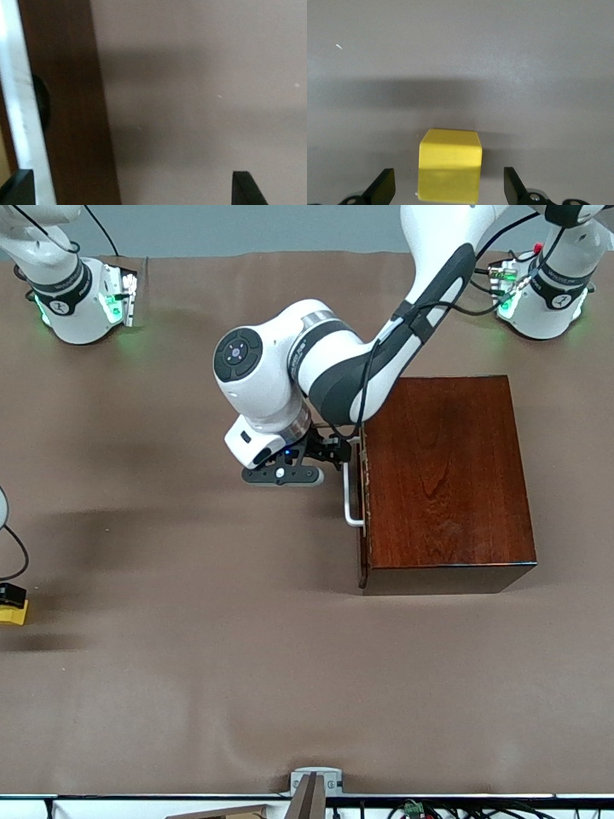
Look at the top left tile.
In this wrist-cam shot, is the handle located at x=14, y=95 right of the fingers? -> nope
